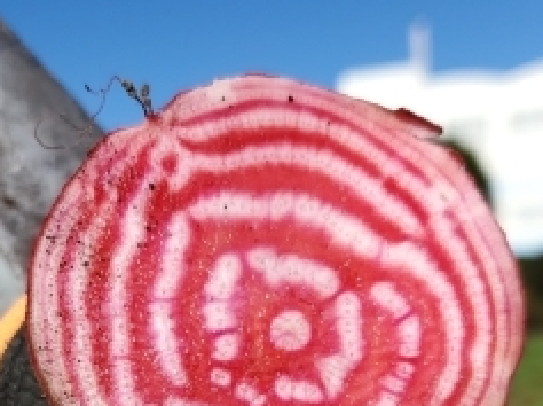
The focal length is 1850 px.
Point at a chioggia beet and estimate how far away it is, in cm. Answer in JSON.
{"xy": [276, 315], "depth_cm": 32.1}
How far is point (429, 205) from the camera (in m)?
0.321
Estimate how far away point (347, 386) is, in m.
0.324
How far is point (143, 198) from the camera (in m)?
0.318
